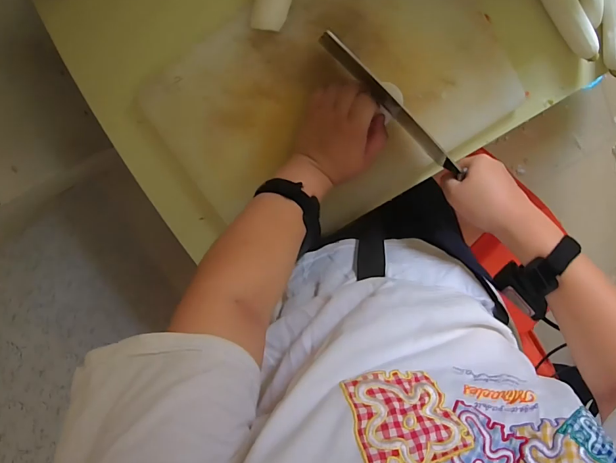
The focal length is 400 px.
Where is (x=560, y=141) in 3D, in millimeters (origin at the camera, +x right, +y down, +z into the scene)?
(955, -336, 1288)

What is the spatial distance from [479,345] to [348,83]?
29.9 centimetres

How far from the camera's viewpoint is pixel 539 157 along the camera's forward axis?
1.292 metres

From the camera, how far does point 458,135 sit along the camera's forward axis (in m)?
0.498

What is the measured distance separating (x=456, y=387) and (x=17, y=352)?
627 mm

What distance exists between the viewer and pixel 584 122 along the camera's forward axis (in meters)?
1.266

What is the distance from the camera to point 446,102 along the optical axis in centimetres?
47.8

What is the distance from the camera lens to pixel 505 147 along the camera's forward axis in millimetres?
1259

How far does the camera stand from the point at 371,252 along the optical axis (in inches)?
17.43

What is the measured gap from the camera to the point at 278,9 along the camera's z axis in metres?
0.430

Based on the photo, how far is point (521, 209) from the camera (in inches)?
14.54

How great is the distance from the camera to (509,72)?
45.7cm

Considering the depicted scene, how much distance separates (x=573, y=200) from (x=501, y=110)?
121.7 cm

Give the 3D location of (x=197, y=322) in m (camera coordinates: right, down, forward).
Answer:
(-0.084, 0.069, 0.294)

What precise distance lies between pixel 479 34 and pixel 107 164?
85.2 cm

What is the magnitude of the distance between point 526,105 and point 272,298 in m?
0.432

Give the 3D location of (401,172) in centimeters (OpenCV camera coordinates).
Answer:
(11.9, -7.5, 50.2)
